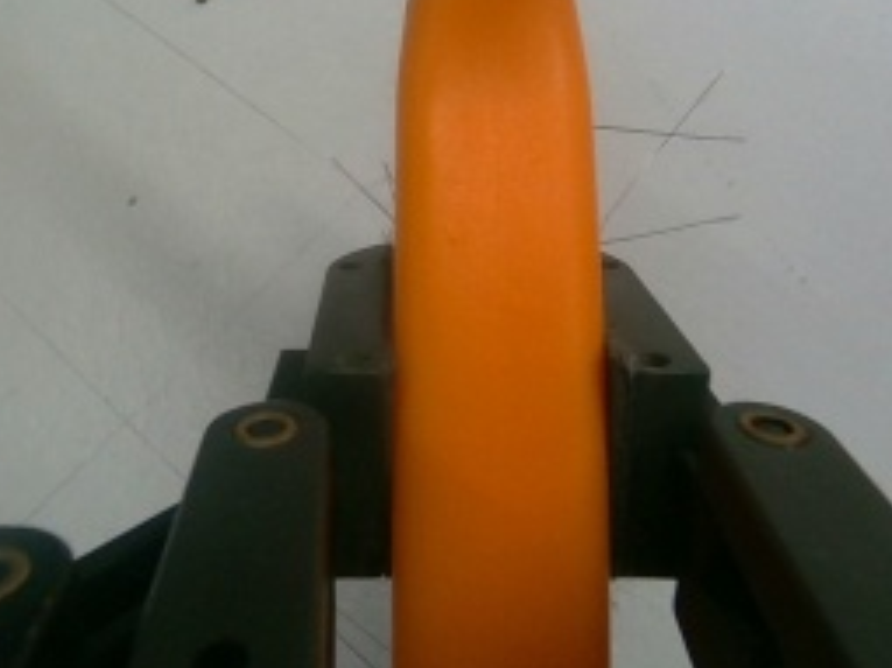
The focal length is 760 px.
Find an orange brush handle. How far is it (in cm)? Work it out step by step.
Position in the image: (501, 424)
Endpoints: (397, 265), (599, 265)
Apparent size = 599 − 397 = 202 px
Real size ≈ 2.2 cm
Distance = focal length × real size / apparent size = 760 × 2.2 / 202 = 8.3 cm
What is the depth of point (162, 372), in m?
0.204
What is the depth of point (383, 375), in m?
0.077
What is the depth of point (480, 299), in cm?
8.2
